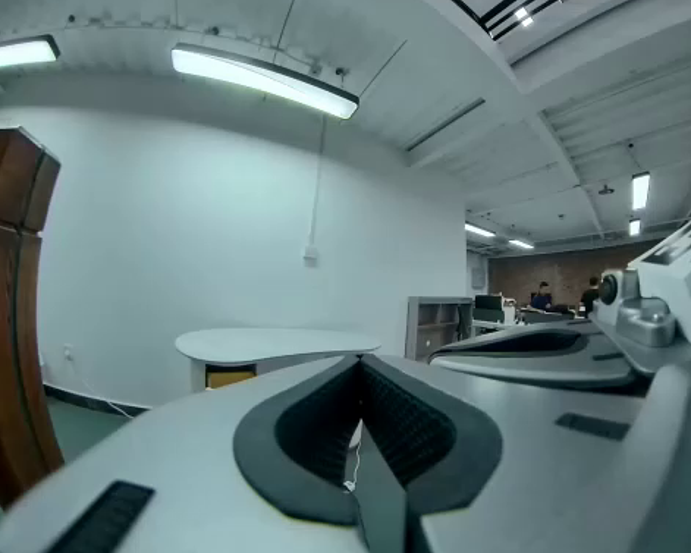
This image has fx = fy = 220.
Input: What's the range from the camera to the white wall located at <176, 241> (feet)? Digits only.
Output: 4.2
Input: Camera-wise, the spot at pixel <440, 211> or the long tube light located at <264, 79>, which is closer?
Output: long tube light located at <264, 79>
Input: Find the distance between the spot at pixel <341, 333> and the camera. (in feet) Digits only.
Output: 5.3
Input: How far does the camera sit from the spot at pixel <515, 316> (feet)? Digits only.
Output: 11.6
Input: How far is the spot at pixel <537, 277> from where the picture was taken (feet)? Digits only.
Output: 16.0
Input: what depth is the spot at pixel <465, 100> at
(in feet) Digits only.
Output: 4.1
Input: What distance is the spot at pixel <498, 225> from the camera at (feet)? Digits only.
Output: 13.3
